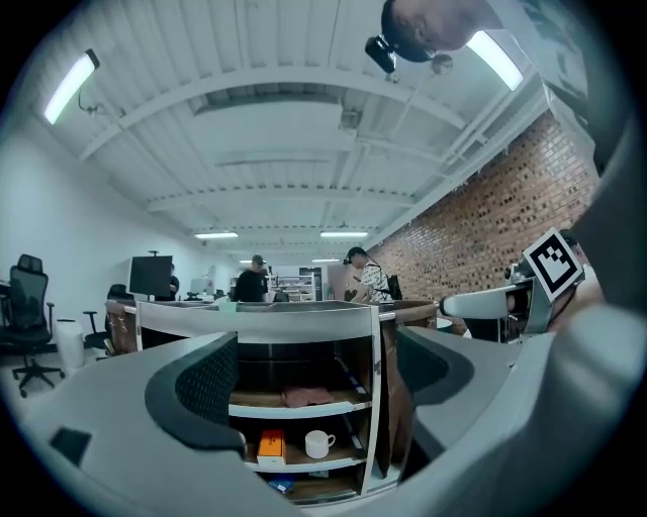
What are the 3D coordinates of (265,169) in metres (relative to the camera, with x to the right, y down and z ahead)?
(-0.878, -1.362, 2.084)

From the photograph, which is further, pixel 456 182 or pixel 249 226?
pixel 249 226

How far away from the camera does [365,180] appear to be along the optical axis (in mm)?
2475

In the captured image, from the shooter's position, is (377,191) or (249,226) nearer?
(377,191)

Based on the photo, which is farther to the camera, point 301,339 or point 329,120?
point 329,120

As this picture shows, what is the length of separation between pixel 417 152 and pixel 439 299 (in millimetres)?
2416

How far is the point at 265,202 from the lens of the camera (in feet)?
9.831

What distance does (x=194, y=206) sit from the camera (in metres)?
2.727

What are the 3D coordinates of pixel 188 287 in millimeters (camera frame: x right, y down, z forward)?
(-4012, 908, 3673)

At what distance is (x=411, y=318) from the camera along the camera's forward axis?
1.380 ft

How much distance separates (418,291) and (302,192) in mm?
3045

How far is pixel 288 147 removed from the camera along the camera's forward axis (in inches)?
56.41

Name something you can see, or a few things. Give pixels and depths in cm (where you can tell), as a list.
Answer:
- pinkish folded cloth [305,397]: 36.7 cm
- cup [318,443]
- box [270,447]

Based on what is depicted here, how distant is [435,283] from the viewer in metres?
2.444

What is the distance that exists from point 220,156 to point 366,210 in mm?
3075

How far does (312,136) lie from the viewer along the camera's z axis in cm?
130.7

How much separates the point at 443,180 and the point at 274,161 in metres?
2.817

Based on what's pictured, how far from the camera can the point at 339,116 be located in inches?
43.02
